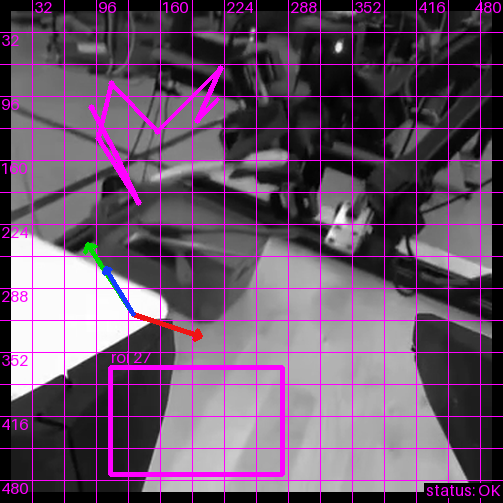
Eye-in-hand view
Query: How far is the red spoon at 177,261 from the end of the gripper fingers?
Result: 413 millimeters
